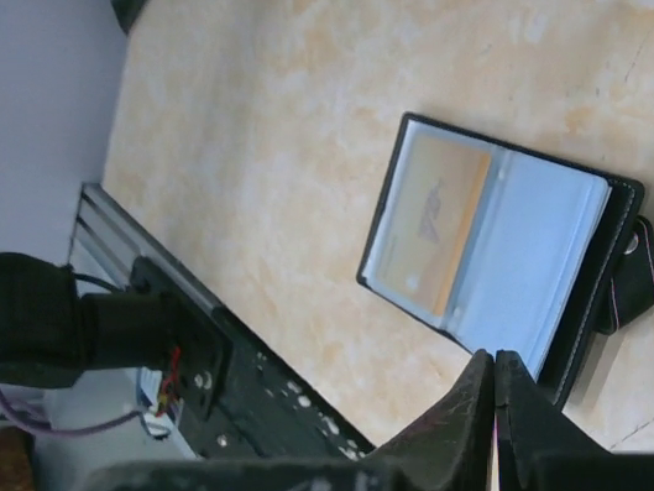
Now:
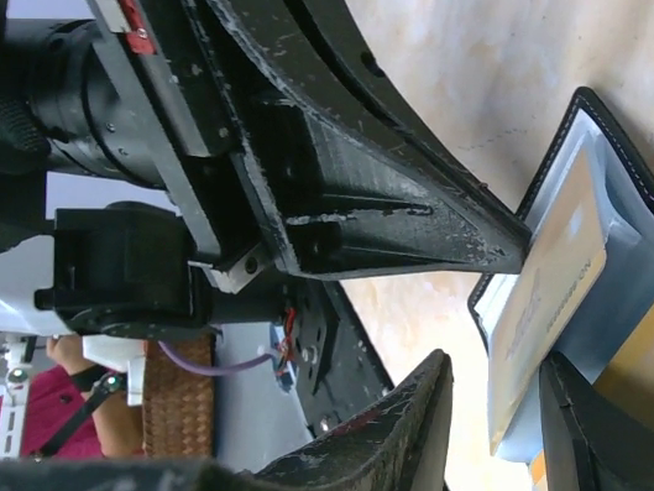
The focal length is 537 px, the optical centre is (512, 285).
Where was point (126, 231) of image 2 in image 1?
[16, 278]
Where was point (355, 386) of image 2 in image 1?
[255, 394]
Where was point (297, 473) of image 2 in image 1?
on the gripper
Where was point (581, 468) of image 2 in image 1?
on the gripper
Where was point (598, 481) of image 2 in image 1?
on the gripper
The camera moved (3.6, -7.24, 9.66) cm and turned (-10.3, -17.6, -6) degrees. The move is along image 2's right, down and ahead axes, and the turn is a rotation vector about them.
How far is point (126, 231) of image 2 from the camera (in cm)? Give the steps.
In image 1: (16, 278)
Lens distortion: too large to triangulate
Depth by eye ≈ 33.8 cm
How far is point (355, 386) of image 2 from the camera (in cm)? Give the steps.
In image 1: (255, 394)
Lens distortion: small
Without the rotation = (255, 394) rotated by (10.3, 17.6, 6) degrees = (435, 274)
Disparity in y = 274 - 386 = -112 px
Pixels from centre = 274 - 285 = -11 px
Depth = (focal length · move down - pixels from centre · move ahead) / disparity = (537 · (-7.24) - (-11) · 9.66) / (-112) = (-3887.88 - (-106.26)) / (-112) = -3781.62 / (-112) = 33.8 cm
